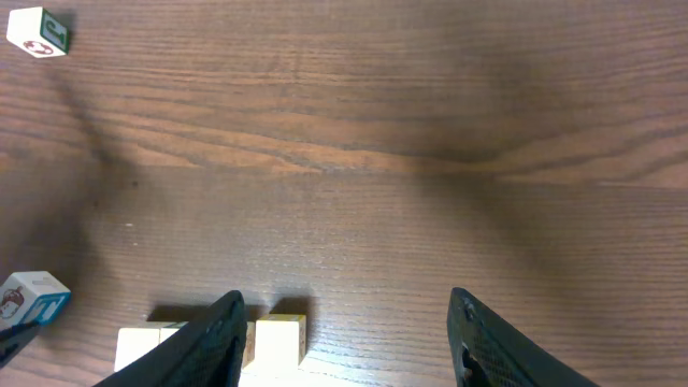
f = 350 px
fingertip-to-cube at <34, 294> distance (metres)	0.282
